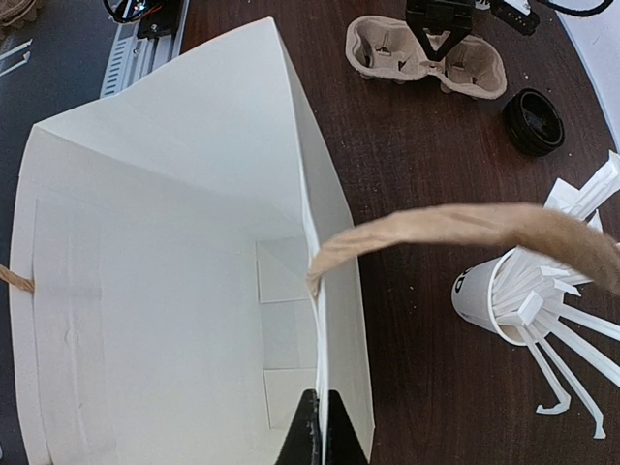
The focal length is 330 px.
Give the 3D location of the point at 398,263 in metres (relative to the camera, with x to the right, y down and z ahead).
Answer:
(0.093, 0.036, 0.357)

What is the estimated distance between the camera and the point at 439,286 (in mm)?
352

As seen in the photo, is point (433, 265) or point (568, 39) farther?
point (568, 39)

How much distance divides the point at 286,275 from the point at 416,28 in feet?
0.94

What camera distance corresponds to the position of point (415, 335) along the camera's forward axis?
343 mm

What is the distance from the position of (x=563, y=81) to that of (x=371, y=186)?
41.1 cm

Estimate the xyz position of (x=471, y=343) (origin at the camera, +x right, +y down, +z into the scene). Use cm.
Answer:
(18.3, 13.3, 34.1)

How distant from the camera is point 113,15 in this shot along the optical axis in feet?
1.35

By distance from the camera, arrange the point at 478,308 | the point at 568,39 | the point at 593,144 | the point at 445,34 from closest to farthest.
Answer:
1. the point at 478,308
2. the point at 445,34
3. the point at 593,144
4. the point at 568,39

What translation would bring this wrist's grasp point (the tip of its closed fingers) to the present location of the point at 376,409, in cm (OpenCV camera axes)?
(6.8, 14.7, 23.6)

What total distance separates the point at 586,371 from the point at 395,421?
11.78 inches

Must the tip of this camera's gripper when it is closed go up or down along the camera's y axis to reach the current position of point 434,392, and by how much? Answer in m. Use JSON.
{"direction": "down", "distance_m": 0.133}

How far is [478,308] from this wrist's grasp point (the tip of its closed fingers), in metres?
0.23

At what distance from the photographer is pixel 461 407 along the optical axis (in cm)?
32.7

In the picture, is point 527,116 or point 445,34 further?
point 527,116

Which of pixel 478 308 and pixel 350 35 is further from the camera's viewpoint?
pixel 350 35

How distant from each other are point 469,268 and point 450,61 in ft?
0.93

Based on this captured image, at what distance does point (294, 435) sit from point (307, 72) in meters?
0.42

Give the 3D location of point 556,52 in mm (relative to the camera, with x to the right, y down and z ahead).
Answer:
(433, -318, 418)

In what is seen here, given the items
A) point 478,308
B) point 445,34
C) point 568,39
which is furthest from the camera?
point 568,39

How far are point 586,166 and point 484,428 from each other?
409mm

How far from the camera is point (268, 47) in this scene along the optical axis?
0.09 metres

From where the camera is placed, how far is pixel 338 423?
7.1cm

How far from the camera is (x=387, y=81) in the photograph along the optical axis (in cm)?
39.5

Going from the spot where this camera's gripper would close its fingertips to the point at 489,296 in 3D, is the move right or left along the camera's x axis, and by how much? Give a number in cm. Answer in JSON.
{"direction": "right", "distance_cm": 14.4}

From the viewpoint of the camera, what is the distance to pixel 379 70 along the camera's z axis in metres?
0.35

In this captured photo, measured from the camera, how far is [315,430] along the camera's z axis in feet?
0.23
